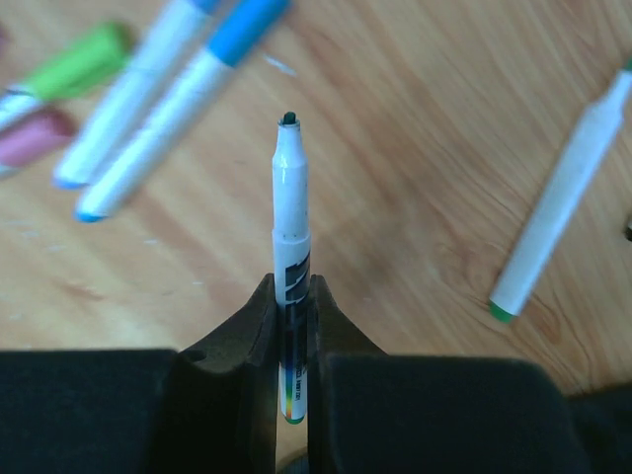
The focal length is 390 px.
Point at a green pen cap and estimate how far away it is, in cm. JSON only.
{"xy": [97, 54], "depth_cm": 13.5}
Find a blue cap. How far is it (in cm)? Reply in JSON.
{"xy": [251, 19], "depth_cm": 12.9}
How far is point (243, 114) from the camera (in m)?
0.150
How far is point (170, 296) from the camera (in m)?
0.190
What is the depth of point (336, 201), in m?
0.163
